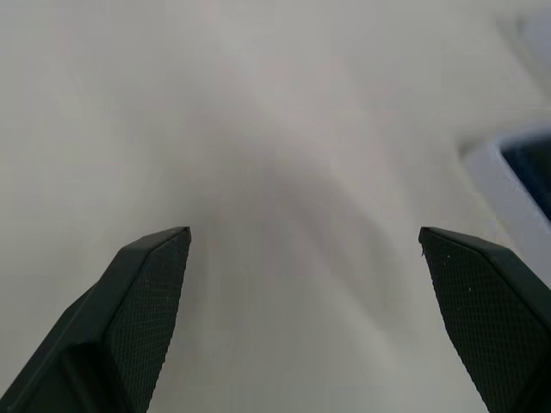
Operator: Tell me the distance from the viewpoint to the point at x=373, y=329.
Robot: The camera is 12.9 centimetres from the point at x=373, y=329.
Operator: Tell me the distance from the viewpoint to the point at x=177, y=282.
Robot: The camera is 9.3 centimetres from the point at x=177, y=282.
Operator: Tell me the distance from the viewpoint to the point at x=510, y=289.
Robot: The camera is 6.4 centimetres from the point at x=510, y=289.
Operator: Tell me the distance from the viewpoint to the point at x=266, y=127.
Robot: The camera is 16.2 centimetres from the point at x=266, y=127.
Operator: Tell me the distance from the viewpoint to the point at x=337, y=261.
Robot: The camera is 14.1 centimetres from the point at x=337, y=261.
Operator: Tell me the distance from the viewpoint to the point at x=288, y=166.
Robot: The camera is 15.5 centimetres from the point at x=288, y=166.
